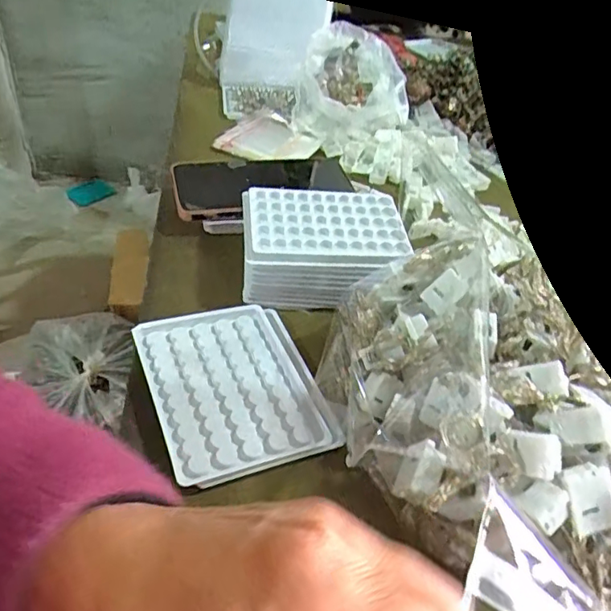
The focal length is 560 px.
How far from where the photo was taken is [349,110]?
61.7 cm

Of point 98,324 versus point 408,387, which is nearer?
point 408,387

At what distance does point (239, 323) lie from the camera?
41.8 cm

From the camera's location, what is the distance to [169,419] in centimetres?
34.7

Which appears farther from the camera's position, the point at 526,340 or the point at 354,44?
the point at 354,44

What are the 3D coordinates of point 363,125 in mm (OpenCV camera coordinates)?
(64, -200, 621)

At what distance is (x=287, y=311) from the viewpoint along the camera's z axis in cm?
44.9

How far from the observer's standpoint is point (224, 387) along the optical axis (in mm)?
371

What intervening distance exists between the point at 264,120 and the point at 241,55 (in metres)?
0.10

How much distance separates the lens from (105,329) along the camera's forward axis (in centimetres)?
118.3

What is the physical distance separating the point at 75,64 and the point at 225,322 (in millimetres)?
1524

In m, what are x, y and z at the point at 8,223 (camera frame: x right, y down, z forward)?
(-0.895, -0.246, 1.694)

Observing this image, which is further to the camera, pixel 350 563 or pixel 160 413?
pixel 160 413

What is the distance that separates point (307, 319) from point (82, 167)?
1.82 meters

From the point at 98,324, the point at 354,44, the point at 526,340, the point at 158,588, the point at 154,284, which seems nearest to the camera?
the point at 158,588

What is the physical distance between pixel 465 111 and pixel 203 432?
1.765 ft

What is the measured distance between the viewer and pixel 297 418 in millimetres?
356

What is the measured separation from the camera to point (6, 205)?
5.529 ft

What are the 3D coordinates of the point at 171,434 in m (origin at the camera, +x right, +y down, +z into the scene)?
(-0.081, 0.078, 0.340)

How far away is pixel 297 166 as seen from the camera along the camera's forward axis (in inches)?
22.72

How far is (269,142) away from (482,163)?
0.822 ft

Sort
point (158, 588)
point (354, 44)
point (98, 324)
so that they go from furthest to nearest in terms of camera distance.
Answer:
1. point (98, 324)
2. point (354, 44)
3. point (158, 588)

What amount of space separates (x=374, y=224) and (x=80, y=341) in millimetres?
838
